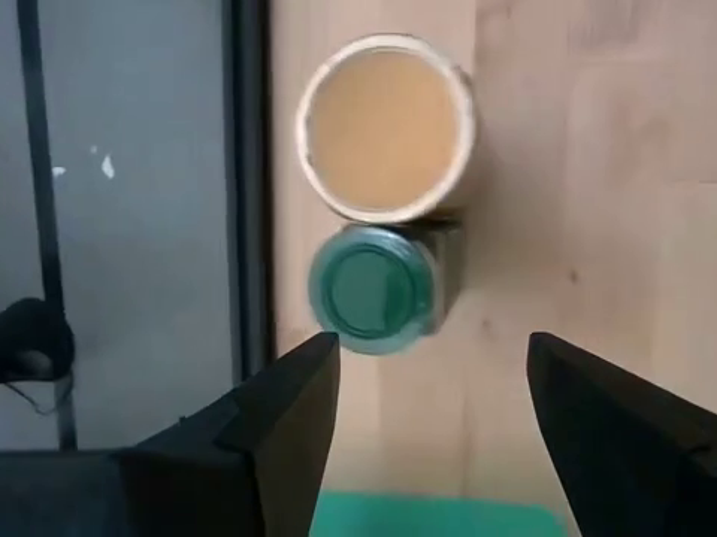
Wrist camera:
Width of the green lid please. (in cm) Answer in JSON.
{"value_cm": 4.1}
